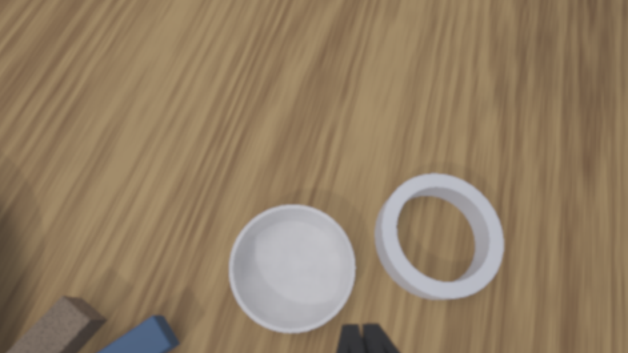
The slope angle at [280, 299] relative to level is 0 degrees.
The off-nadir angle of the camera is 21 degrees.
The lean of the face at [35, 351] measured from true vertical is 90 degrees.
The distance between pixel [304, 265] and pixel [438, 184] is 13 centimeters.
